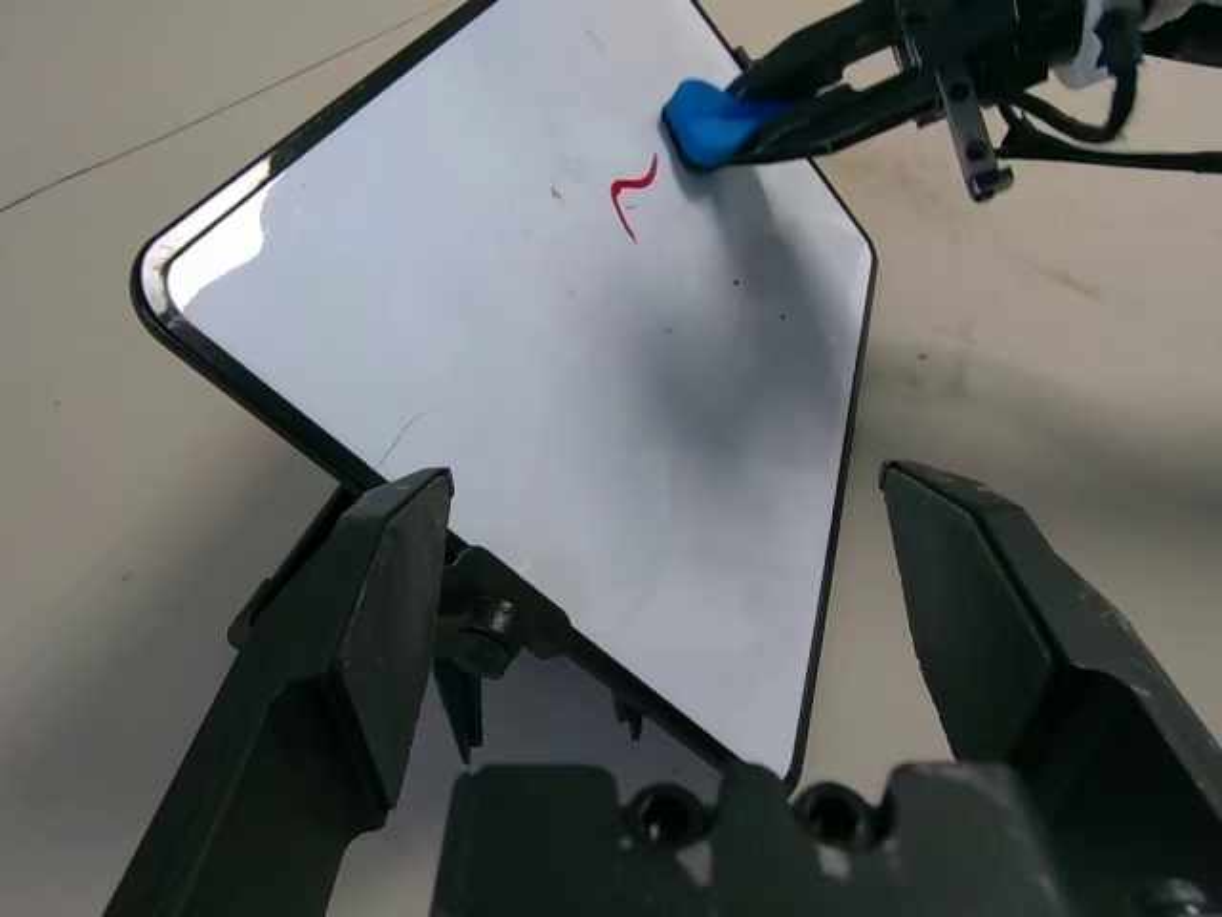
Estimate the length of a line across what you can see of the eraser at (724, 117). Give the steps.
Actual size ≈ 3.3 cm
Edge pixels: (689, 78), (747, 142)
Size in the image = √((747 - 689)² + (142 - 78)²) = 86 px
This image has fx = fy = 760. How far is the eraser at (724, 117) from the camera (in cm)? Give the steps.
Distance = focal length · actual size / size in the image = 760 · 3.3 / 86 = 29.2 cm
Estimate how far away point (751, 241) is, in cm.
28.9
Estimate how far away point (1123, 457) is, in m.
0.301
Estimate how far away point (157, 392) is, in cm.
26.9
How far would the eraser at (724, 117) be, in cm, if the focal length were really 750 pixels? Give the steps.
Distance = focal length · actual size / size in the image = 750 · 3.3 / 86 = 28.8 cm
